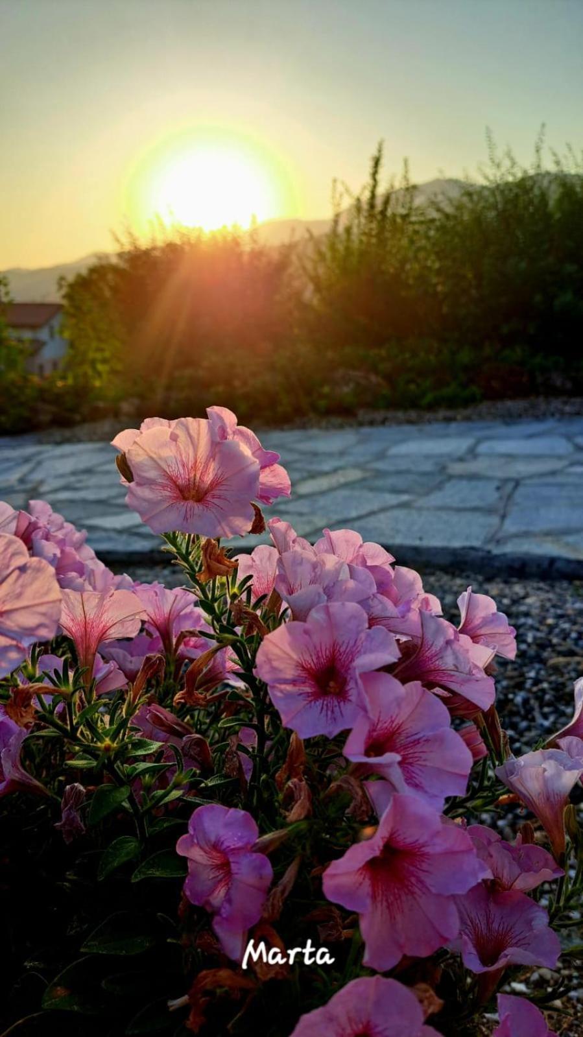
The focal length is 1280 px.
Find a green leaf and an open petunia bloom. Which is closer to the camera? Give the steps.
Green leaf: at (121, 936), depth ≈ 55.7 cm
Open petunia bloom: at (406, 882), depth ≈ 48.9 cm
Depths: 48.9 < 55.7
Closer to the camera: open petunia bloom
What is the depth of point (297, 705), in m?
0.497
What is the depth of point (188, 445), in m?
0.570
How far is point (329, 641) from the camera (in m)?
0.513
